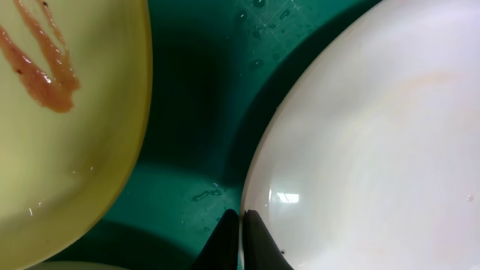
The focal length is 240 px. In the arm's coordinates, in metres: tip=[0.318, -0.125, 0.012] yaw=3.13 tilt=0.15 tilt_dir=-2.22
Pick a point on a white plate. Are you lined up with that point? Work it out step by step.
White plate: pixel (362, 191)
Spot straight below the gripper: (235, 195)
Offset right in the image ≈ 0.055 m
Offset up in the image ≈ 0.005 m
Image right, in the arm's axes = (cos(yaw), sin(yaw)) = (cos(3.13), sin(3.13)) = (-1.000, 0.012)
Image up, in the arm's axes = (-sin(yaw), cos(yaw)) = (-0.012, -1.000)
Move = offset right × image right + offset up × image up = 0.055 × (-1.000, 0.012) + 0.005 × (-0.012, -1.000) = (-0.055, -0.004) m
Target = tip + move = (0.318, -0.125) + (-0.055, -0.004) = (0.263, -0.129) m
Length of the move = √((-0.055)² + (-0.004)²) = 0.055 m
Lined up (within 0.02 m)? 0.055 ≥ 0.02, so no
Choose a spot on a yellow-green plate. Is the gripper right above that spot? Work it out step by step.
Yellow-green plate: pixel (69, 152)
Spot straight below the gripper: (235, 195)
Offset right in the image ≈ -0.064 m
Offset up in the image ≈ 0.026 m
Image right, in the arm's axes = (cos(yaw), sin(yaw)) = (cos(3.13), sin(3.13)) = (-1.000, 0.012)
Image up, in the arm's axes = (-sin(yaw), cos(yaw)) = (-0.012, -1.000)
Move = offset right × image right + offset up × image up = -0.064 × (-1.000, 0.012) + 0.026 × (-0.012, -1.000) = (0.064, -0.027) m
Target = tip + move = (0.318, -0.125) + (0.064, -0.027) = (0.382, -0.152) m
Length of the move = √(0.064² + (-0.027)²) = 0.069 m
Lined up (within 0.02 m)? 0.069 ≥ 0.02, so no
